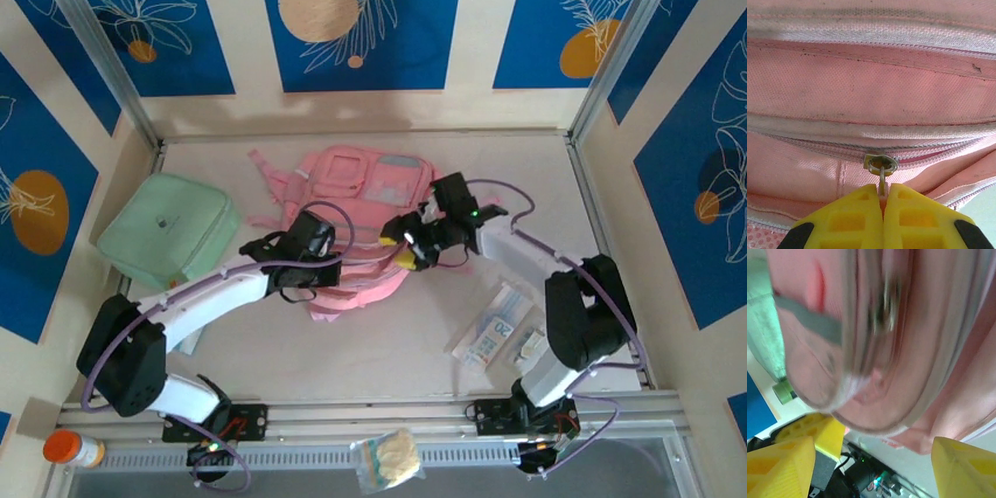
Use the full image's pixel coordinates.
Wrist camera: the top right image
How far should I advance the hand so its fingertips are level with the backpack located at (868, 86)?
2.1 centimeters more.
